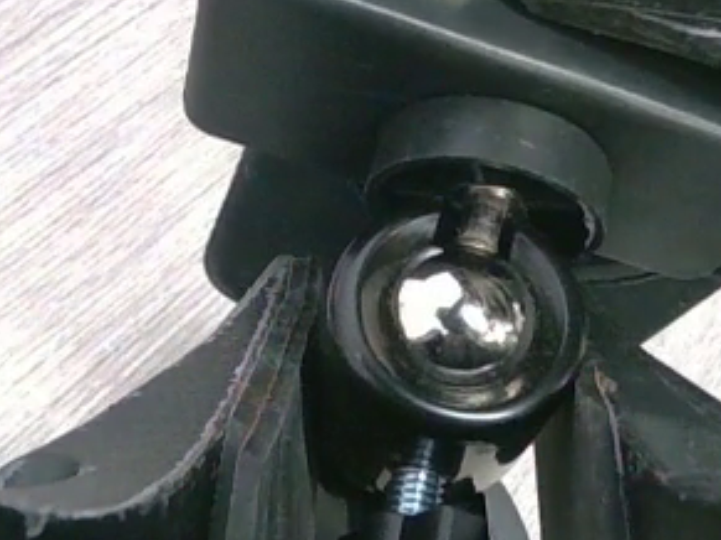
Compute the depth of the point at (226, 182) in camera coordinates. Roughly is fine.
12 inches
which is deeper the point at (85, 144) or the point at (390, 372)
The point at (85, 144)
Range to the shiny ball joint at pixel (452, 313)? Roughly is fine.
4 inches
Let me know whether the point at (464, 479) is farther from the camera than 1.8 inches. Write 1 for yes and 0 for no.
1
